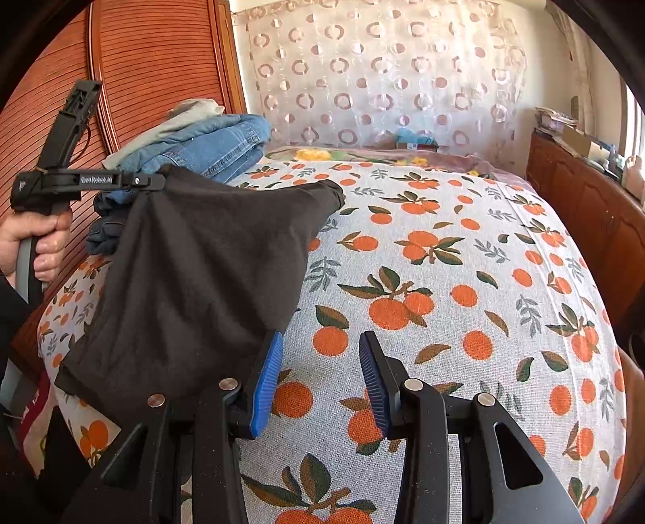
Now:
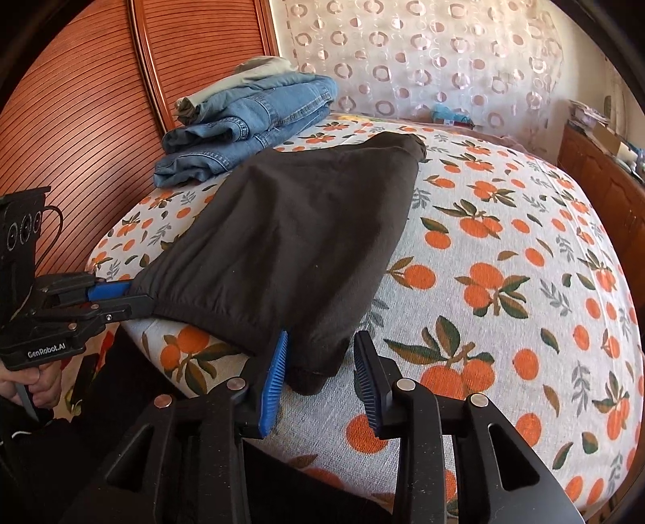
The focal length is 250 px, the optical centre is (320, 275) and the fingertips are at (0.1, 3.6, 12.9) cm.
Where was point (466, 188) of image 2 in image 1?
[393, 247]
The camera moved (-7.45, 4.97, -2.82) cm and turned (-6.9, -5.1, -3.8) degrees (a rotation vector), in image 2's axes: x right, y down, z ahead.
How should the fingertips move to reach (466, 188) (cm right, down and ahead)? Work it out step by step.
In image 1: (393, 247)
Lens distortion: too large to triangulate
Estimated depth ≈ 22.3 cm
Right of the camera ≈ 15.6 cm
Down from the camera ≈ -9.4 cm
From the fingertips = (right, down, depth) - fingertips = (15.6, -9.4, 22.3) - (0.1, 3.6, 12.9) = (15.5, -13.0, 9.4) cm
Between the fingers? no
